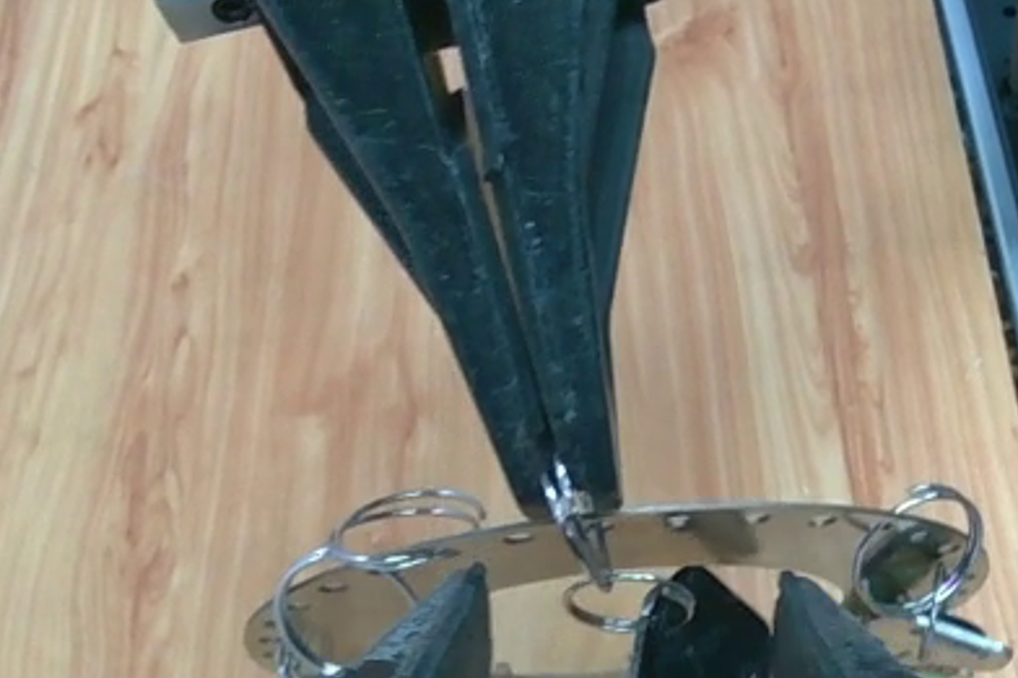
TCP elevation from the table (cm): 26.9
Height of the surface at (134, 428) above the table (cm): 0.0
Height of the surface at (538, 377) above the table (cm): 29.4
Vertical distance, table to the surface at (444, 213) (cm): 31.2
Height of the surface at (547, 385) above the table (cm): 29.4
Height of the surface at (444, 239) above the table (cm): 30.9
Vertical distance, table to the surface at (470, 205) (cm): 31.1
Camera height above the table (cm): 41.0
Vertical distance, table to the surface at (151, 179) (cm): 0.0
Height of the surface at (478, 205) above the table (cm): 31.0
